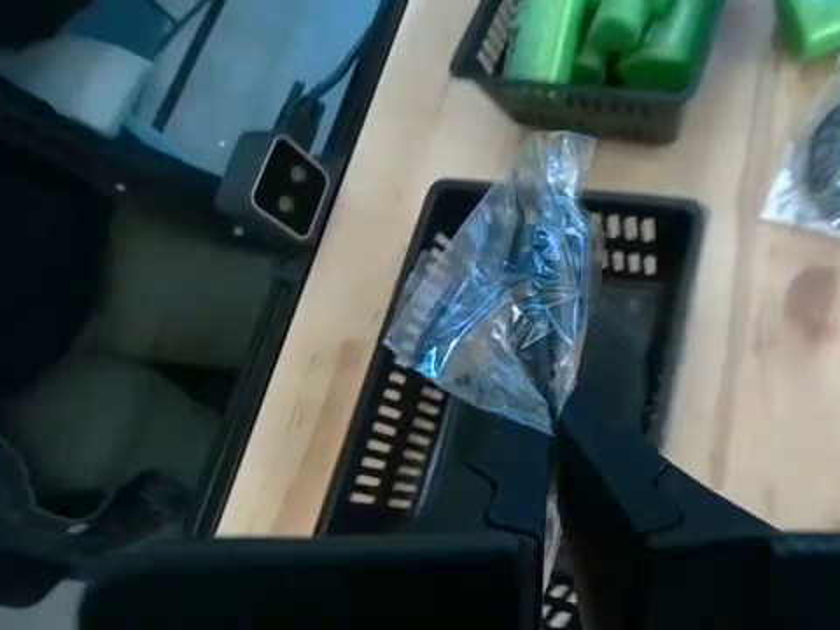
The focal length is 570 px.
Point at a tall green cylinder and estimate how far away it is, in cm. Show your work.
Position in the image: (538, 55)
Edges: (517, 33), (579, 45)
Span in the image = √((579 − 517)² + (45 − 33)²) = 63 px
Actual span ≈ 3.0 cm
Depth = focal length × actual span / span in the image = 570 × 3.0 / 63 = 27.1 cm
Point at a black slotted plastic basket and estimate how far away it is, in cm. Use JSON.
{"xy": [632, 114], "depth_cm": 25.5}
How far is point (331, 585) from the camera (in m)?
0.04
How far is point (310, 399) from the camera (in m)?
0.29
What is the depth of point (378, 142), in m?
0.34
